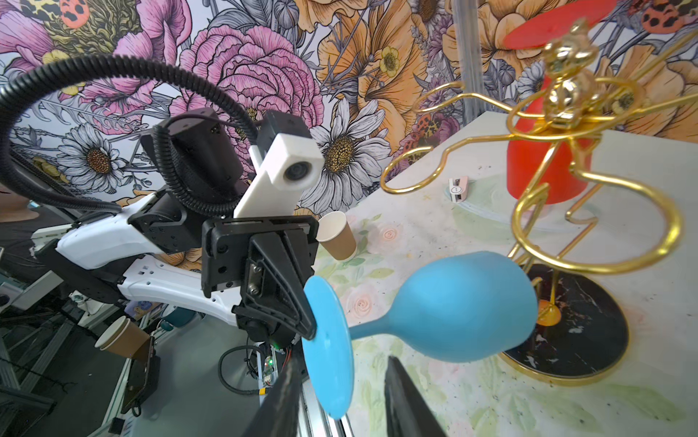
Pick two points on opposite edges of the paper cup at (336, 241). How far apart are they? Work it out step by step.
Actual size ≈ 11.0 cm
Edges: (326, 215), (344, 260)
Apparent size = √((344 - 326)² + (260 - 215)²) = 48 px
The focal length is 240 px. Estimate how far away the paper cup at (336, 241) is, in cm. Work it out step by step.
Depth = focal length · actual size / apparent size = 240 · 11.0 / 48 = 55.0 cm
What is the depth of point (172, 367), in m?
0.62
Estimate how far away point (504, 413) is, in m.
0.30
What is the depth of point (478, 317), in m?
0.16
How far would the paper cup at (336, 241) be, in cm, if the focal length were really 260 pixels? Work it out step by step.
Depth = focal length · actual size / apparent size = 260 · 11.0 / 48 = 59.6 cm
